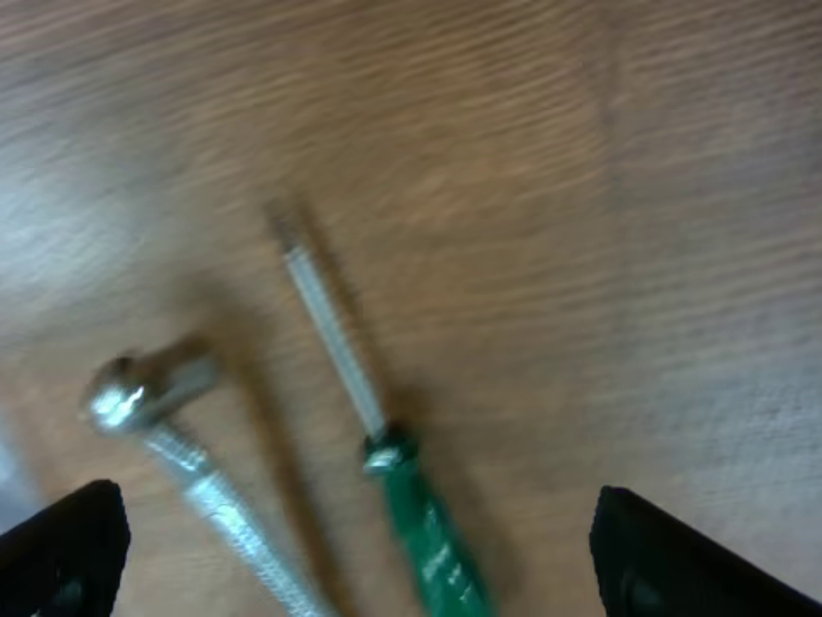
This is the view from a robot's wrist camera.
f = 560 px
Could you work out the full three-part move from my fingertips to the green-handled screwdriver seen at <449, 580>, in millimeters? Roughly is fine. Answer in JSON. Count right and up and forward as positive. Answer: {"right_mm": 24, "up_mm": -52, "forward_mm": 29}
